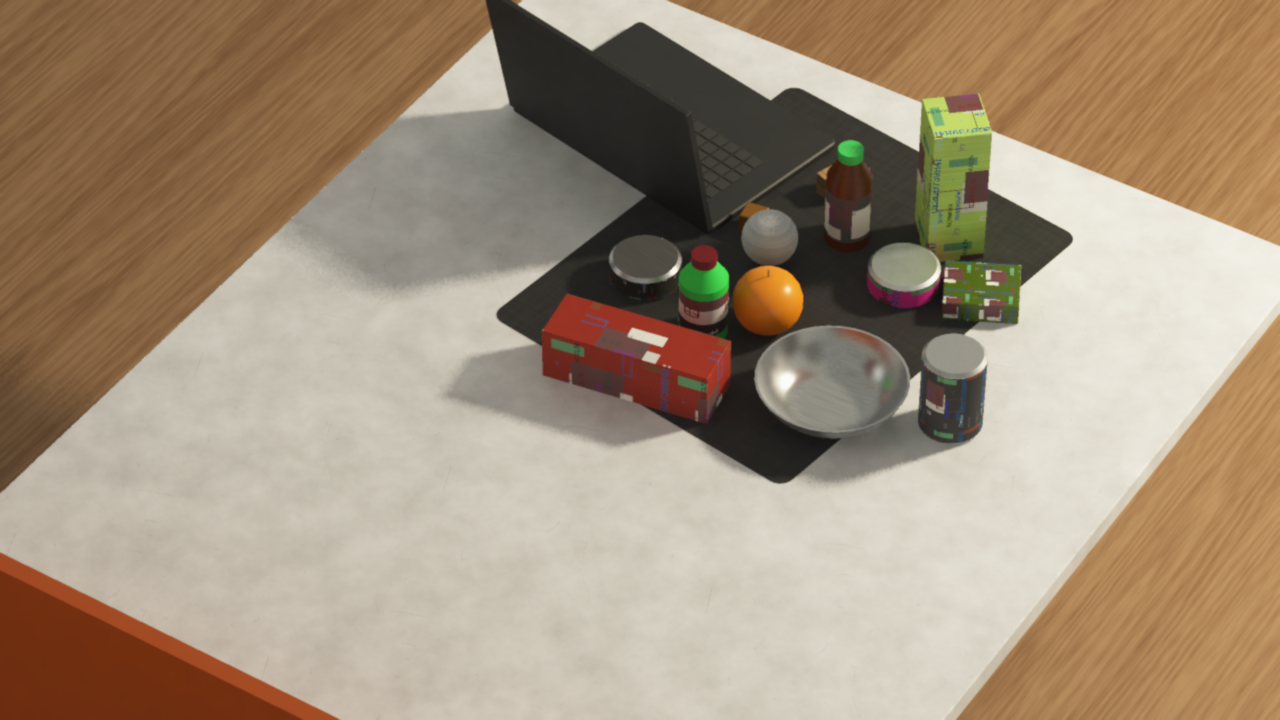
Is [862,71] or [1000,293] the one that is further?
[862,71]

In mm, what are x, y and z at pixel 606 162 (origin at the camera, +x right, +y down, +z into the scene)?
(-40, -239, 5452)

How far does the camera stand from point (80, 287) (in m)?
6.298

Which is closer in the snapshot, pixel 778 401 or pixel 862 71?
pixel 778 401

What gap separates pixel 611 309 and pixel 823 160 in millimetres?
436

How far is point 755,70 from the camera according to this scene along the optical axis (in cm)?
560.9

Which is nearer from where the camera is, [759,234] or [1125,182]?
[759,234]

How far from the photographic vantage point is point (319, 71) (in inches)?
261.64

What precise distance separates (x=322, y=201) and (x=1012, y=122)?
1474 millimetres

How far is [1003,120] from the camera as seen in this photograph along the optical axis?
6.568 metres

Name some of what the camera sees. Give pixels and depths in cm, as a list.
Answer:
- laptop (649,125): 530.0 cm

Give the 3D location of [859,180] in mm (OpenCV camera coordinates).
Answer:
(258, -211, 5293)

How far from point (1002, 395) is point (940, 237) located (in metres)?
0.239

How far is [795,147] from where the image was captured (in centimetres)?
548.2

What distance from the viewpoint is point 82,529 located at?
16.466ft

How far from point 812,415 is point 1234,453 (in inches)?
43.08

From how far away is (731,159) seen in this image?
17.925ft

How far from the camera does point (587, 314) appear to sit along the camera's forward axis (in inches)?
203.73
